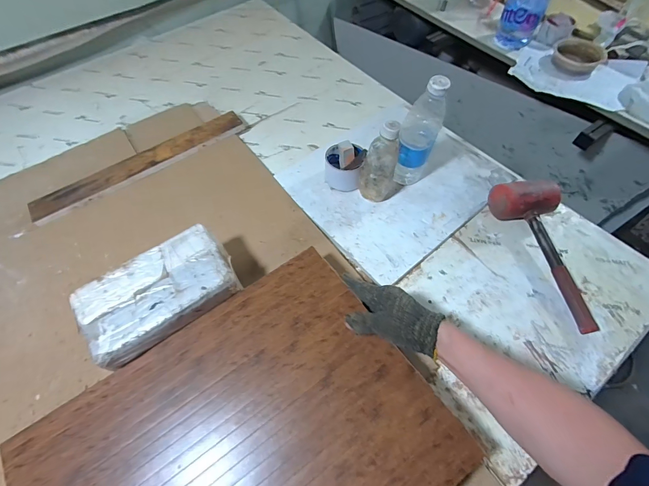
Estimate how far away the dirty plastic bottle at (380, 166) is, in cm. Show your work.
Edge pixels: (385, 121), (387, 199)
Physical size ~ 13.9 cm
Size in the image = sqrt((387 - 385)**2 + (199 - 121)**2) = 78 px
Focal length ~ 320 px
Depth = focal length * physical size / size in the image = 320 * 13.9 / 78 = 57.0 cm
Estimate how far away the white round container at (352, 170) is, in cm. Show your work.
Edge pixels: (352, 144), (352, 191)
Physical size ~ 9.5 cm
Size in the image = 191 - 144 = 47 px
Depth = focal length * physical size / size in the image = 320 * 9.5 / 47 = 64.7 cm
